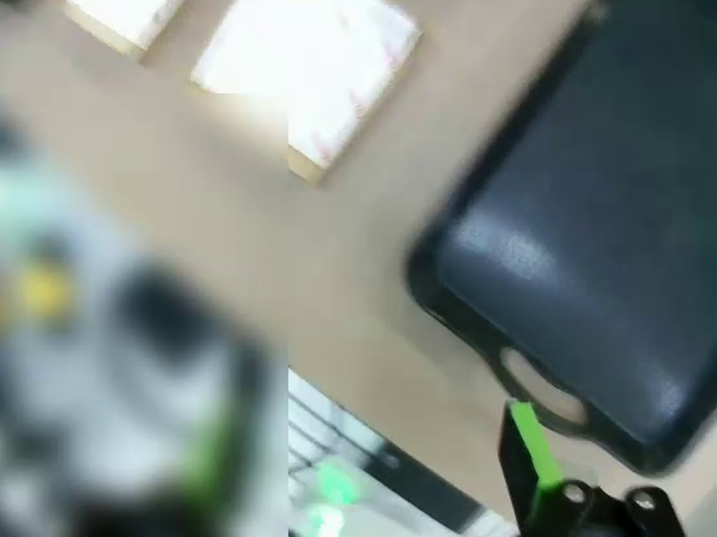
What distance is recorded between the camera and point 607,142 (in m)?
0.313

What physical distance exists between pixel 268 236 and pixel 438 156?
0.469 ft

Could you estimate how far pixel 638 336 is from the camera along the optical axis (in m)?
0.322

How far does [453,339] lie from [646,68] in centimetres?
26.7

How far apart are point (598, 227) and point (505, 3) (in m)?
0.187

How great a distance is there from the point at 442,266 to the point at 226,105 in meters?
0.211

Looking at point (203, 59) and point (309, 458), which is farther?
point (309, 458)

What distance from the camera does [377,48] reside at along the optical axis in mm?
327

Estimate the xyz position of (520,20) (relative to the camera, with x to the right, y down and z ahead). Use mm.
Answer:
(123, -192, 314)

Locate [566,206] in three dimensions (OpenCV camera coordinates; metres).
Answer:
(0.153, -0.046, 0.323)

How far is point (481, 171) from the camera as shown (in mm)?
321

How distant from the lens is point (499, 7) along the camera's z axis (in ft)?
1.031

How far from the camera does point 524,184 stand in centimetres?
32.6

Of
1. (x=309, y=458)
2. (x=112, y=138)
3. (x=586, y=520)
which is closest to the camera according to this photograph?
(x=586, y=520)

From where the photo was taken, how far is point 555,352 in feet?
1.099

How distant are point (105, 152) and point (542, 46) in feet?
1.236

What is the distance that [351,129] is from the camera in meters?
0.341

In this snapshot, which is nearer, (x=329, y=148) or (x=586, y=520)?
(x=586, y=520)

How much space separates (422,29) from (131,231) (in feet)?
0.960

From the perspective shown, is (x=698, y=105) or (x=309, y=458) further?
(x=309, y=458)

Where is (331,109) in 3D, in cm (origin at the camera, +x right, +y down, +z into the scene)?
(-2.0, -11.9, 34.0)

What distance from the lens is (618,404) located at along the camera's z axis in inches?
12.95

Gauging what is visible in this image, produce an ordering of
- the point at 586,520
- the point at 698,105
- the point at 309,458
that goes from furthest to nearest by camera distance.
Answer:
1. the point at 309,458
2. the point at 698,105
3. the point at 586,520
